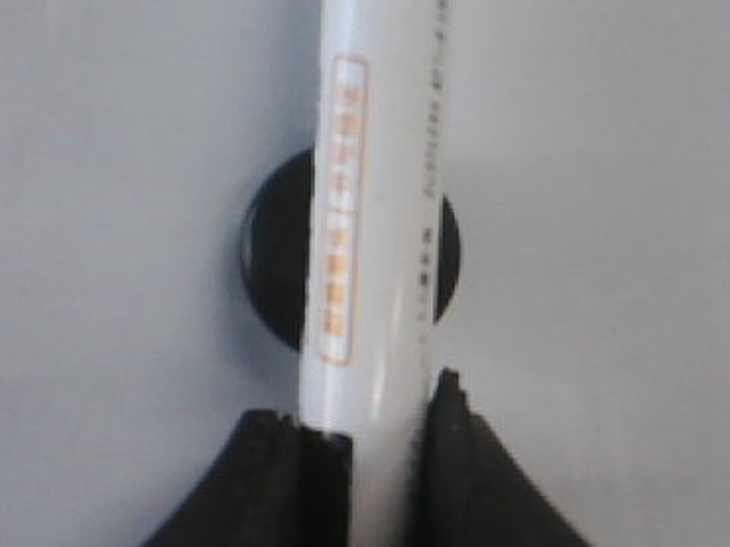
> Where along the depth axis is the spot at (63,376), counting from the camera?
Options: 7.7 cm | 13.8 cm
13.8 cm
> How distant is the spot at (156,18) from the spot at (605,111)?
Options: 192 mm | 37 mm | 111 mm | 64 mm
64 mm
